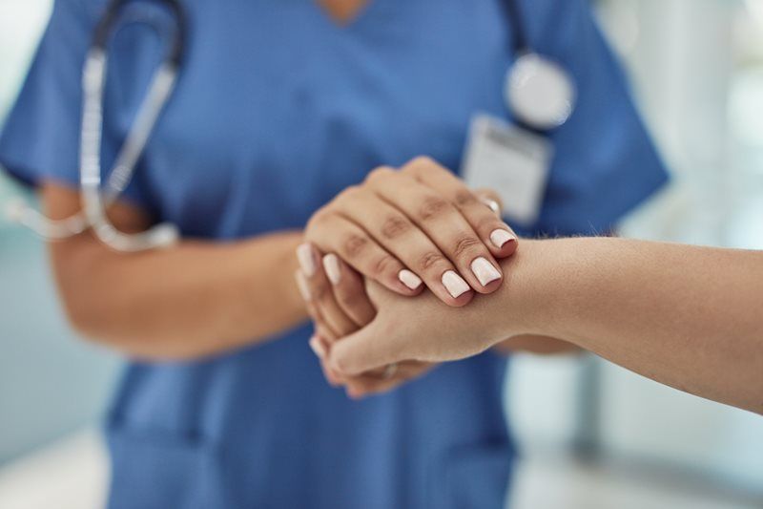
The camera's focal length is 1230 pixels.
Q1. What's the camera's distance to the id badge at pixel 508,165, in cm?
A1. Estimated at 88.8 cm.

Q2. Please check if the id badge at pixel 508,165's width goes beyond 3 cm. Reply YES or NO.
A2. YES

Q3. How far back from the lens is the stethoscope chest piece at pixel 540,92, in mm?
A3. About 885 mm.

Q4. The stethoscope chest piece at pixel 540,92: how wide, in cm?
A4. It's about 4.9 cm across.

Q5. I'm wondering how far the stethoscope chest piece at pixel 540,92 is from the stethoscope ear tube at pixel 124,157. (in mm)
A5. Estimated: 300 mm.

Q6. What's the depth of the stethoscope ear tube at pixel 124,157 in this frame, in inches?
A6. Estimated at 34.2 in.

